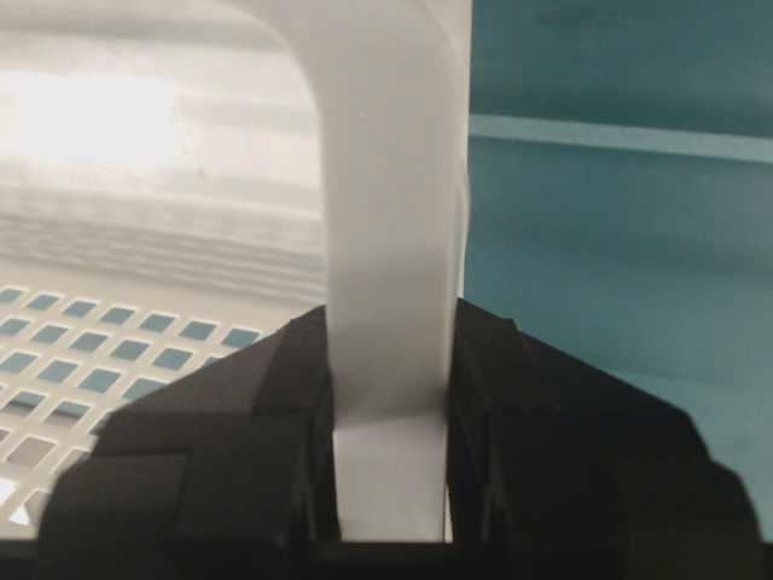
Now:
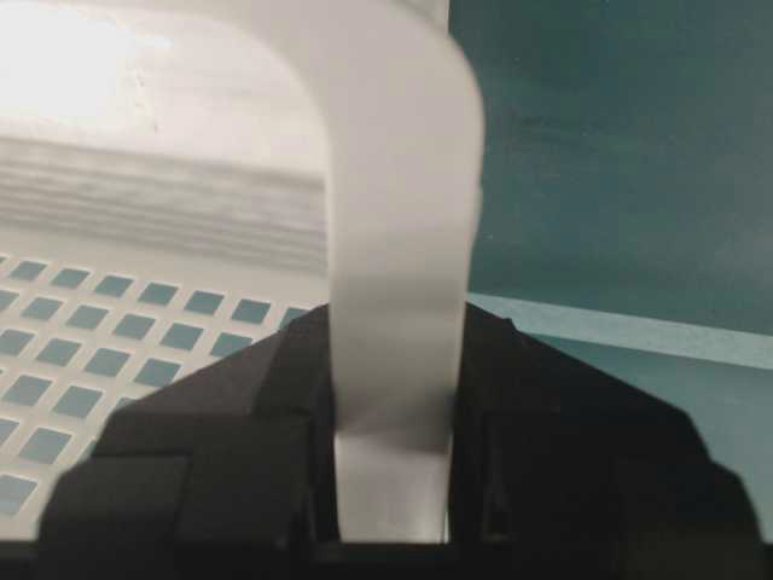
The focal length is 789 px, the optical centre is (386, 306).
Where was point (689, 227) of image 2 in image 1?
[678, 72]
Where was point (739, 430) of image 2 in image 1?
[715, 207]
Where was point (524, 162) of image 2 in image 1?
[591, 38]
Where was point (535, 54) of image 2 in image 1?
out of view
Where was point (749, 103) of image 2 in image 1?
out of view
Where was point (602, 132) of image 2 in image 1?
[631, 18]
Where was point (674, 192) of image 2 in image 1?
[669, 51]
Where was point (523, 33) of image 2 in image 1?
out of view
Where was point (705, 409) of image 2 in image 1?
[694, 193]
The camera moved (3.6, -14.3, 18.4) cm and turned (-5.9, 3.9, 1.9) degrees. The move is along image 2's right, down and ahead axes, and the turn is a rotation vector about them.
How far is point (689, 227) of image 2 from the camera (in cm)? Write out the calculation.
Same point in image 1: (678, 72)
Lens distortion: small
Without the rotation = (678, 72) rotated by (5.9, -3.9, -1.9) degrees = (619, -22)
Shift in y = -22 - 227 = -249 px
Pixels from centre = -22 - 306 = -328 px
Depth = (focal length * move down - pixels from centre * move ahead) / shift = (789 * (-14.3) - (-328) * 18.4) / (-249) = (-11282.7 - (-6035.2)) / (-249) = -5247.5 / (-249) = 21.1 cm
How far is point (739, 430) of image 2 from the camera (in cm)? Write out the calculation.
Same point in image 1: (715, 207)
Lens distortion: small
Without the rotation = (715, 207) rotated by (5.9, -3.9, -1.9) degrees = (654, 117)
Shift in y = 117 - 430 = -313 px
Pixels from centre = 117 - 306 = -189 px
Depth = (focal length * move down - pixels from centre * move ahead) / shift = (789 * (-14.3) - (-189) * 18.4) / (-313) = (-11282.7 - (-3477.6)) / (-313) = -7805.1 / (-313) = 24.9 cm
